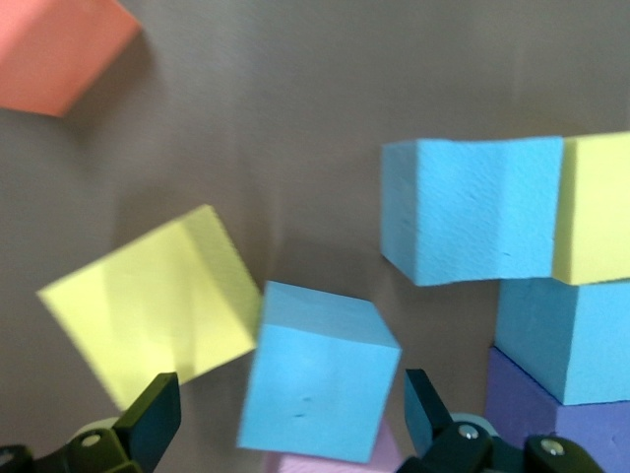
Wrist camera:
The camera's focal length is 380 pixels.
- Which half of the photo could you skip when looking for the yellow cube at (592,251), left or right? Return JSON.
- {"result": "left"}
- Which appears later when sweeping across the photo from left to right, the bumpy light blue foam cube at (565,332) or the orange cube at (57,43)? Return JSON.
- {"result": "the bumpy light blue foam cube"}
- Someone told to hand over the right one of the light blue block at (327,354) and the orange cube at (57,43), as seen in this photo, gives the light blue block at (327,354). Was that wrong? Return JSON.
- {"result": "no"}
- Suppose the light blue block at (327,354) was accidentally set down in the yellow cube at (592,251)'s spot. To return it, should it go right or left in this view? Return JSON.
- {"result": "left"}
